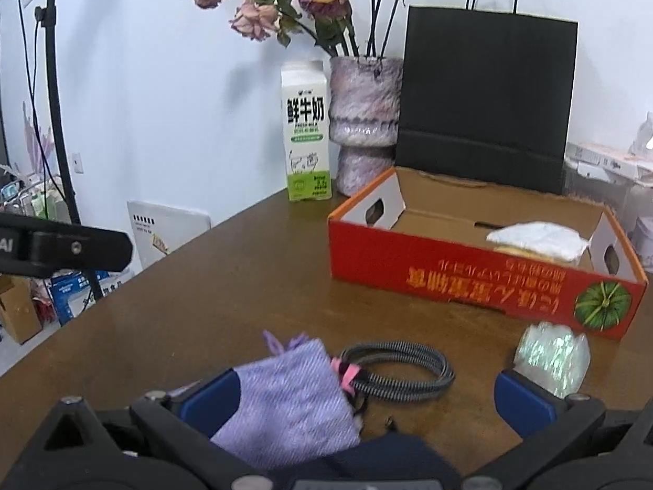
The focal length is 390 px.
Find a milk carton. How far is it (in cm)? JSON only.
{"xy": [308, 138], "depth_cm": 59.0}
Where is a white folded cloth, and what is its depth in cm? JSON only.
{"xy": [538, 237], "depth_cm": 38.8}
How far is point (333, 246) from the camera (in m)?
0.405
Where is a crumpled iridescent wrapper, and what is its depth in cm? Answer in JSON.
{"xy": [552, 353], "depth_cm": 25.7}
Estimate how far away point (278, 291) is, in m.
0.407
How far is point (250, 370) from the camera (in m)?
0.209
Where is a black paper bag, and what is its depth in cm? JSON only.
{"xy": [489, 101], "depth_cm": 49.0}
